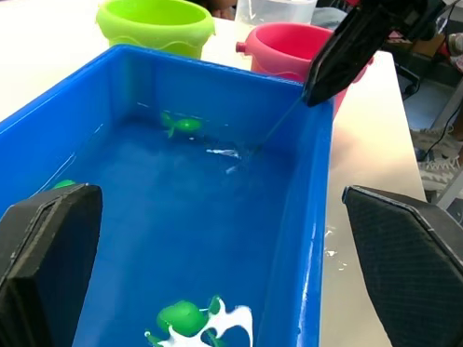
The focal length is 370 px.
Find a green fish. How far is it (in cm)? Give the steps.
Pixel: (188, 126)
Endpoints: (163, 124), (198, 131)
Apparent size = sqrt((198 - 163)^2 + (131 - 124)^2) = 36 px
Actual size: about 3.3 cm
Depth = focal length * actual size / apparent size = 370 * 3.3 / 36 = 33.9 cm
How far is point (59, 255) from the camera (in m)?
0.066
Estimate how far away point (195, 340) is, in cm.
18.2
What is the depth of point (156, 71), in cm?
31.4
